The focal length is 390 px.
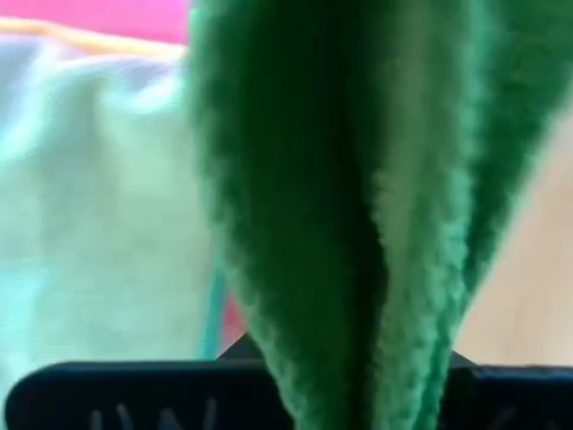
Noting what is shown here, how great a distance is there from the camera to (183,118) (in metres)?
0.159

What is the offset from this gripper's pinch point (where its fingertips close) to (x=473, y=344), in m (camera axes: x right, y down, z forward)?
(0.117, 0.068, 0.151)

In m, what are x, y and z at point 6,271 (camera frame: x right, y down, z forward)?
(-0.122, 0.025, 0.167)

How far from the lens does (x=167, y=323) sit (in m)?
0.180

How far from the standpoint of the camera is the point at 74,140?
15.9cm

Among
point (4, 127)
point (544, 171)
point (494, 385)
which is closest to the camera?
point (494, 385)

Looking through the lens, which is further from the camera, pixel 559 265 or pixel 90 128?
pixel 559 265

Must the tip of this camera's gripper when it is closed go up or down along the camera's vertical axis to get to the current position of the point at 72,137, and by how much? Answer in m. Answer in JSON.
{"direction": "up", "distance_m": 0.052}

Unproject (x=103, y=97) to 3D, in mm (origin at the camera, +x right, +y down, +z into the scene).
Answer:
(-74, -48, 157)

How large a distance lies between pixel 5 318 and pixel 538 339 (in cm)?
31.9

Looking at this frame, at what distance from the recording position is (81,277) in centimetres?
17.2

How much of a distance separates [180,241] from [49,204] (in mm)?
57

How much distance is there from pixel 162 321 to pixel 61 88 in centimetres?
10.9

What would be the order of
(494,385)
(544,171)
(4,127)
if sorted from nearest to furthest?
(494,385) < (4,127) < (544,171)

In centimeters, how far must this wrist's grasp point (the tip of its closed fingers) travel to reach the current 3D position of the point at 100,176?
11.0

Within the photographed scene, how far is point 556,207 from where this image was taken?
250 mm

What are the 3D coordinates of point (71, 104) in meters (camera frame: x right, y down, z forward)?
(-0.087, -0.045, 0.157)

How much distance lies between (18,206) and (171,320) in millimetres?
81

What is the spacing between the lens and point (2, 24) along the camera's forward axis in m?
0.156

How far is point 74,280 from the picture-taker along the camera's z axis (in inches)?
6.79

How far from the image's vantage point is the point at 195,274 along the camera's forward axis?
0.179m

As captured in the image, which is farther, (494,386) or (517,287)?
(517,287)

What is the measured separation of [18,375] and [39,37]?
15.0cm

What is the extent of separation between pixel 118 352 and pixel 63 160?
90 mm

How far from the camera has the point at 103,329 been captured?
0.583 feet

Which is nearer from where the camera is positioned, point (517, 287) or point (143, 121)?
point (143, 121)

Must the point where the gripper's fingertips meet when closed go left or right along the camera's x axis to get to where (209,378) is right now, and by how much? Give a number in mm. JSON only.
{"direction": "left", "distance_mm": 18}
